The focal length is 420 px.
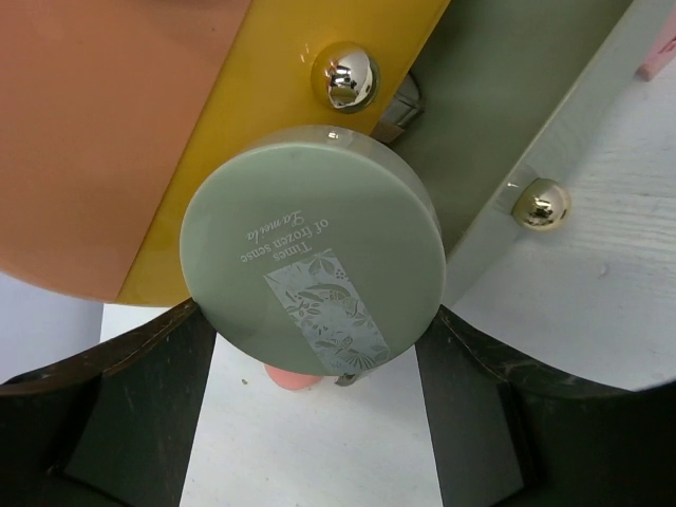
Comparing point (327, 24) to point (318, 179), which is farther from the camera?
point (327, 24)

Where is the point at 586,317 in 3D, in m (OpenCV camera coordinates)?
(0.133, 0.031, 0.214)

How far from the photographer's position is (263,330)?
0.128 meters

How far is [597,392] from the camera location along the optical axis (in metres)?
0.063

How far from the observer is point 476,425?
0.274 ft

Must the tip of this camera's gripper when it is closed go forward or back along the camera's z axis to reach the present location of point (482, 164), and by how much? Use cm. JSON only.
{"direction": "forward", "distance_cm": 8.4}

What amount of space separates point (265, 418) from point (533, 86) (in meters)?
0.302

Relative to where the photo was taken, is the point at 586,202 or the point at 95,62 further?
the point at 586,202

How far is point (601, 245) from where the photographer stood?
0.211 meters

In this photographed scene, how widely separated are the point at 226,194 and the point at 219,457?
0.341m

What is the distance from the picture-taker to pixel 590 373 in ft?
0.694

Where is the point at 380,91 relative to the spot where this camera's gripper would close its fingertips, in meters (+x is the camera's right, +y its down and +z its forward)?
(0.026, -0.084, 0.017)

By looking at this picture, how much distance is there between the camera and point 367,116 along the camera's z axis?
171 millimetres

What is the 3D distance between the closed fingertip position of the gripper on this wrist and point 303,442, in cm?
21.1

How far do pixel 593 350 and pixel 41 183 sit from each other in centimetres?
24.6

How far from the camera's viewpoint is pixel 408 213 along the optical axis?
103 millimetres

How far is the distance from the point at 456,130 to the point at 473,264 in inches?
3.53

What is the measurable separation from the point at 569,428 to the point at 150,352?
8.4cm

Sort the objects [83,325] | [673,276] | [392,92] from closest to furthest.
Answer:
[392,92] → [673,276] → [83,325]

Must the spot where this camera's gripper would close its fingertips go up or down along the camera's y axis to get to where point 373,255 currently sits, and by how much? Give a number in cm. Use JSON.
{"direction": "up", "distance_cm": 1.7}

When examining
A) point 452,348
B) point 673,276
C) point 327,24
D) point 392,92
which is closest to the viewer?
point 452,348

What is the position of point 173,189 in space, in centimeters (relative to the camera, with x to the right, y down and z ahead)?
(-5.0, -2.2, 13.3)

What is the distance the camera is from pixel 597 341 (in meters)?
0.210

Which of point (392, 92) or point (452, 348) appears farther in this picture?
point (392, 92)

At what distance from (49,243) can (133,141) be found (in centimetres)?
4.1

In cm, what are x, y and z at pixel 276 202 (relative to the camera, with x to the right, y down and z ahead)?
(-1.4, -1.4, 10.4)

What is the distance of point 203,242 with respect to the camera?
0.113 m
